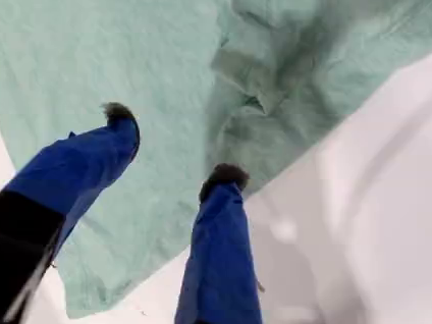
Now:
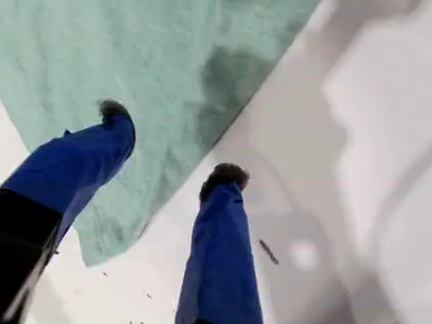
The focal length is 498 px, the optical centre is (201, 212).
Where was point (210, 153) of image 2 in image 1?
hidden
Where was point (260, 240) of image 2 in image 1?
hidden
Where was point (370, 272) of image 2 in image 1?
[345, 303]
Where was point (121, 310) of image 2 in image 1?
[115, 322]
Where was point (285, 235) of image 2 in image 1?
[273, 267]
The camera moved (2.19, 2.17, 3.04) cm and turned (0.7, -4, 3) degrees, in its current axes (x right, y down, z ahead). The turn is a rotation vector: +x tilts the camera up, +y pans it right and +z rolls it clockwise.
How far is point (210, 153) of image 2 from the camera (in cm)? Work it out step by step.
In image 1: hidden, so can't triangulate
Depth ≈ 28.1 cm
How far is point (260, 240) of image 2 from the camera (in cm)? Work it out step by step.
In image 1: hidden, so can't triangulate
Depth ≈ 28.3 cm
